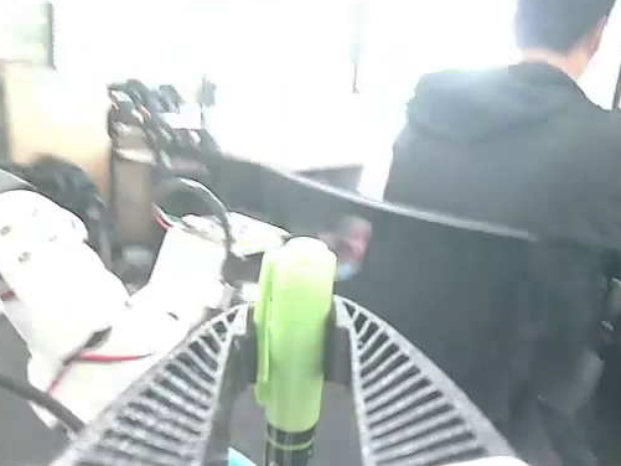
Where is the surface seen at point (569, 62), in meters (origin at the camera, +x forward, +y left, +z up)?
(0.910, -0.424, 0.279)

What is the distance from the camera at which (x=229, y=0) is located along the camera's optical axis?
9.197 feet

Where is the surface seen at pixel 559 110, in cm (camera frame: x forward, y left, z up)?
(83.2, -37.2, 18.3)

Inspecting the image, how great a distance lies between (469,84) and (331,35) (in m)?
1.948

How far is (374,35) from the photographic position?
2.600 metres

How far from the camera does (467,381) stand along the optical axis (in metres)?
0.854

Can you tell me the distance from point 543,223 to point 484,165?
4.96 inches

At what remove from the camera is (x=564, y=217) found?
80.8 centimetres

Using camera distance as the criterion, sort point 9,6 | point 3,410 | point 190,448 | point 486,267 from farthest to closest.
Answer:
point 9,6, point 486,267, point 3,410, point 190,448

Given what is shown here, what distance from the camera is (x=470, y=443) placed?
8.6cm

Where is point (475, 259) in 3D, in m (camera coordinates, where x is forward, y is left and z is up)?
(0.783, -0.230, -0.037)

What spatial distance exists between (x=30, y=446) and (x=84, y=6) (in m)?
2.596

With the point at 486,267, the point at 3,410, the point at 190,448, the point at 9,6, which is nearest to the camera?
the point at 190,448

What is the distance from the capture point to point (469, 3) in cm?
226.9

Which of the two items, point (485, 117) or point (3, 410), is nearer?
point (3, 410)

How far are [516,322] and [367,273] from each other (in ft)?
0.746

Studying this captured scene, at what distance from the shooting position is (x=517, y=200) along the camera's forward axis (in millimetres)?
832

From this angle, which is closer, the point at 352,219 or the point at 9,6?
the point at 352,219

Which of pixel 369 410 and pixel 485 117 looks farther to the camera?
pixel 485 117

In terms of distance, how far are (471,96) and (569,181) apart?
8.12 inches

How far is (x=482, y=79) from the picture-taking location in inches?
35.33

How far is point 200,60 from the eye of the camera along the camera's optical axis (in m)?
2.847

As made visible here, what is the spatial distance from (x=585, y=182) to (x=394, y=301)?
1.059 feet
